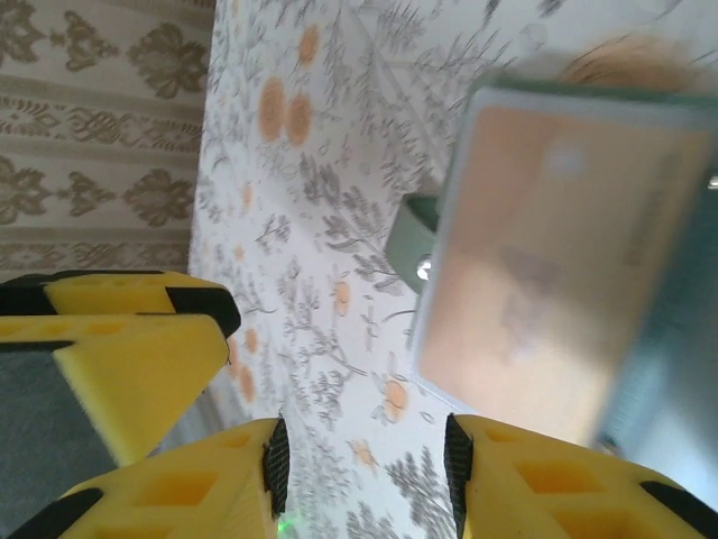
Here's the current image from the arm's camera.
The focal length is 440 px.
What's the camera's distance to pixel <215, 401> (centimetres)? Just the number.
41.0
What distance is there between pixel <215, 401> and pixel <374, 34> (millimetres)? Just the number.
347
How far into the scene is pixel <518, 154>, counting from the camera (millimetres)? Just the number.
114
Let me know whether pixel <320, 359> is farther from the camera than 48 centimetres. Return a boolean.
False
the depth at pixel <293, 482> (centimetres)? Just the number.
27.8
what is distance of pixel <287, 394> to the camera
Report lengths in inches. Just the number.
11.0
